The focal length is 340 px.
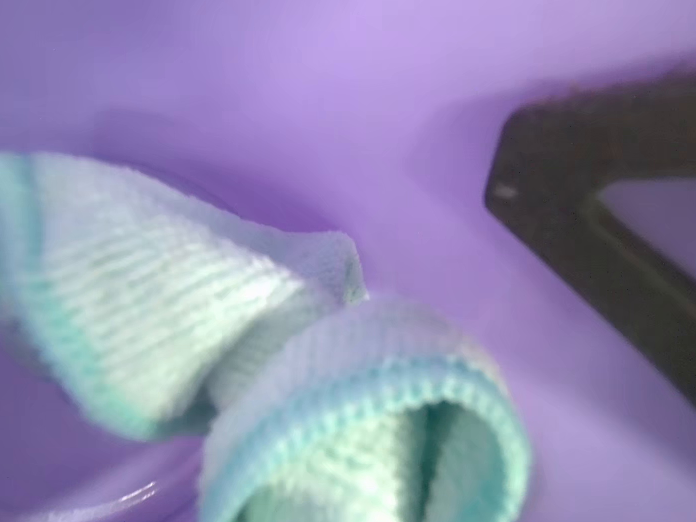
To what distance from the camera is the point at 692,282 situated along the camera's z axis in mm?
52

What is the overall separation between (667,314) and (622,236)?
0.045 feet

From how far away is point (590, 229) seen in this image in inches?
2.30

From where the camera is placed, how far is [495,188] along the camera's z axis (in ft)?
0.217

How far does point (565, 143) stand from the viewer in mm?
57

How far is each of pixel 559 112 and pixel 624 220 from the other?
0.067 feet

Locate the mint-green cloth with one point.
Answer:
(156, 299)

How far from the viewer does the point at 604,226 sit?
0.057m

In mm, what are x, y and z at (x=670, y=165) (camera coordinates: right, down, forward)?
(49, -14, 49)

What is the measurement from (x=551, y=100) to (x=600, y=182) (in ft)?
0.052

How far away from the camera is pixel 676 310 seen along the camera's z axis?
0.053 meters

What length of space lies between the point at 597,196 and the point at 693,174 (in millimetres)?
12

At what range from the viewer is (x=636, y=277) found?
0.056 m

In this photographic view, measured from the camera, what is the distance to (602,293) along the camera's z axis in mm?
60

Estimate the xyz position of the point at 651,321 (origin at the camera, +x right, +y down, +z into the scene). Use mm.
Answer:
(52, 10, 55)
